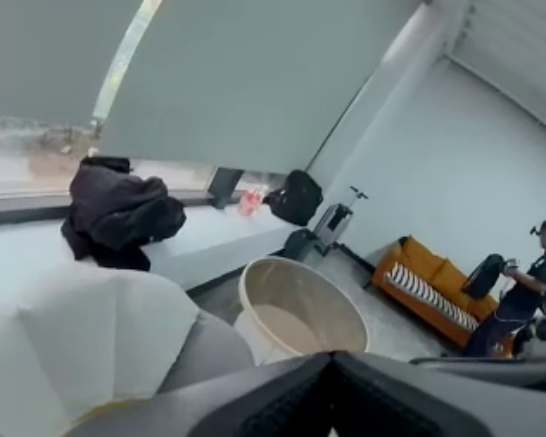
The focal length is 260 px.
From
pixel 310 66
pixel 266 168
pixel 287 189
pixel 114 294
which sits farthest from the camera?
pixel 287 189

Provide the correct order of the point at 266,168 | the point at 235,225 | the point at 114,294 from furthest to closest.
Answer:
the point at 266,168 → the point at 235,225 → the point at 114,294

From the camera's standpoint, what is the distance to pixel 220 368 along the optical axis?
0.707 meters

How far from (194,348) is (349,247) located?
8.479 ft

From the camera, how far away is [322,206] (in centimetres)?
238.3

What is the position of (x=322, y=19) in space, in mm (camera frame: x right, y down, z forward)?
(193, -937, 1043)

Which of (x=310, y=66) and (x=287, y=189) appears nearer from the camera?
(x=310, y=66)

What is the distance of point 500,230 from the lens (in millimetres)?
2213

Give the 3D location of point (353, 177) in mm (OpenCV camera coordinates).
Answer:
(842, -449, 2651)

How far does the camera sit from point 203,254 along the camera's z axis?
3.807 feet

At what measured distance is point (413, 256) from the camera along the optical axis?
2582mm

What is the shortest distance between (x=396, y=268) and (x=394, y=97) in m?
1.651

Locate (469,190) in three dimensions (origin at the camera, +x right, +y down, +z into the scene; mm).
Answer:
(2133, -327, 2351)

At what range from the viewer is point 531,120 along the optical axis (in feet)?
6.356

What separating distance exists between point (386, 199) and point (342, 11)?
212.5 centimetres

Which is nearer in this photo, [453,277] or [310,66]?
[310,66]

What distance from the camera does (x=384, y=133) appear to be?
8.312 ft

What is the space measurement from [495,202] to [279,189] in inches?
94.02

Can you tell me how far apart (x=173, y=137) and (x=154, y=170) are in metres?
0.329

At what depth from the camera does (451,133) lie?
238.7 cm

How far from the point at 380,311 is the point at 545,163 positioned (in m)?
2.526

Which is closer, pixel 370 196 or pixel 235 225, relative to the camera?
pixel 235 225

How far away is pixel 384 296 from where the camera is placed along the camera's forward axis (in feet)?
8.438
